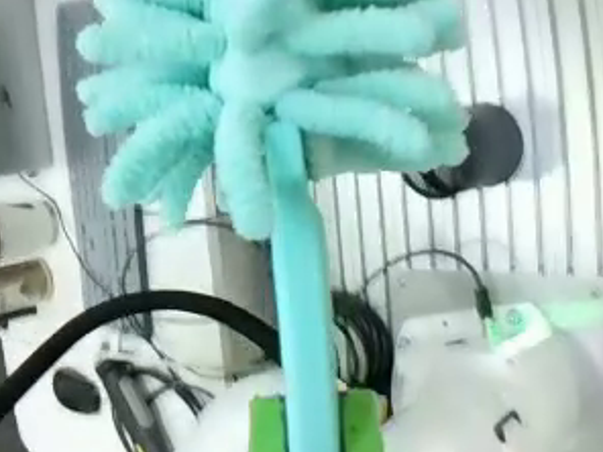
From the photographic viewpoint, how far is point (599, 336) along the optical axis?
548 mm

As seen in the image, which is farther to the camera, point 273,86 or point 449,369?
point 449,369

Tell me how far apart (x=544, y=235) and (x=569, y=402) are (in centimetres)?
13.6

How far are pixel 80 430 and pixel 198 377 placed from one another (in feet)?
0.849

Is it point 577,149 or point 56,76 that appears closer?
point 577,149

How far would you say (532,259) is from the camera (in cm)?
58.3

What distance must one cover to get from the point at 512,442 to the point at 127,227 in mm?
551

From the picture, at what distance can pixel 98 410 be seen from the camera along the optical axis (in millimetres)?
887

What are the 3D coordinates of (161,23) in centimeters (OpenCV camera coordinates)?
(-2.5, -3.7, 12.9)

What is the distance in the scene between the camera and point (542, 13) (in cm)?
54.5

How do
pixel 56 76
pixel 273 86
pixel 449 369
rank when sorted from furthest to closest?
pixel 56 76, pixel 449 369, pixel 273 86

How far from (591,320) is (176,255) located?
1.432 feet

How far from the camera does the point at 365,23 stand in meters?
0.124

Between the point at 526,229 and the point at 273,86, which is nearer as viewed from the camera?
the point at 273,86

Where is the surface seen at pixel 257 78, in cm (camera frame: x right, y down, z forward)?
(-0.7, -2.5, 12.3)

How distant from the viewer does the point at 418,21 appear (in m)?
0.124

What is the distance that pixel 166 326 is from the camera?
0.807m

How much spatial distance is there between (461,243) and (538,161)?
0.097 m

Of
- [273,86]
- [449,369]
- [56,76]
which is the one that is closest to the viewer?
[273,86]

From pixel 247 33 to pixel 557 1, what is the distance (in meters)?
0.488

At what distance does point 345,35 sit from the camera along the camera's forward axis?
12.3cm

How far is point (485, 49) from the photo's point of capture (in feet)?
1.914

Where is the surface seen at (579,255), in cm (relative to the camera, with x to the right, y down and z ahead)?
(22.0, 2.2, 55.9)
